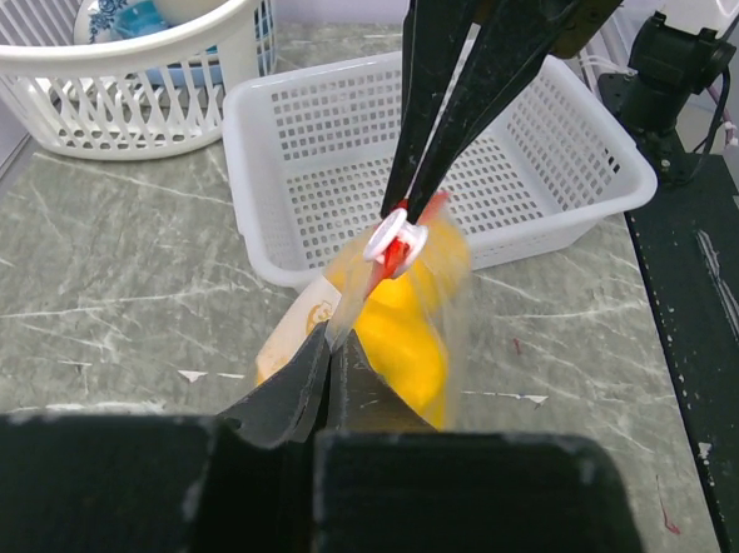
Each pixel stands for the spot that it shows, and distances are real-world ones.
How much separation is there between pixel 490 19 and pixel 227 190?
0.479 metres

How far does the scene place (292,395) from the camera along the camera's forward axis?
9.0 cm

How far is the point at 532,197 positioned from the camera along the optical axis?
1.770ft

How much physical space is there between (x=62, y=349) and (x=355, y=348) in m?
0.430

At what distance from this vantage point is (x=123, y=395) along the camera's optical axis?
41.8 cm

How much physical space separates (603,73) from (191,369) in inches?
25.08

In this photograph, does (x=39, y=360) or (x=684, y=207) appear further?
(x=684, y=207)

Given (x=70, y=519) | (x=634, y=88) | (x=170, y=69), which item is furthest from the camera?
(x=634, y=88)

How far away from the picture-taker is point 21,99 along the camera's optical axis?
505mm

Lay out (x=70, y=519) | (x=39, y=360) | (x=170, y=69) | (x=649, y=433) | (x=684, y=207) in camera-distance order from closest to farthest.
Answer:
(x=70, y=519) → (x=649, y=433) → (x=39, y=360) → (x=170, y=69) → (x=684, y=207)

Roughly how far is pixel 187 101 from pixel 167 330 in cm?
25.6

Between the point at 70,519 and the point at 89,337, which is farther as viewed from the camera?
the point at 89,337

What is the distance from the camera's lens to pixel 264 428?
7.3 cm

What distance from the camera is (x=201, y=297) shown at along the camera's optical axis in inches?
18.75

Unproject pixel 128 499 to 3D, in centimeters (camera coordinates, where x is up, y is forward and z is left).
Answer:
(-1.4, 3.0, 1.5)

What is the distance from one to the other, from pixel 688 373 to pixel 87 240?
1.968 ft

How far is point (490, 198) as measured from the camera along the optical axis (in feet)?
1.767

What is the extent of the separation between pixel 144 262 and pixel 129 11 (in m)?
0.348

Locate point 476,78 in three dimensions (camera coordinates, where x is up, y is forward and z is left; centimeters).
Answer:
(5.2, 12.9, -2.8)

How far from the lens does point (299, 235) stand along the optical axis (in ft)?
1.679

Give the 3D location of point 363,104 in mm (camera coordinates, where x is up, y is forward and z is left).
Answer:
(191, 543, 6)

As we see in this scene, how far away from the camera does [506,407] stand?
41.1 centimetres

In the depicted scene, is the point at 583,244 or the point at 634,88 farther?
the point at 634,88
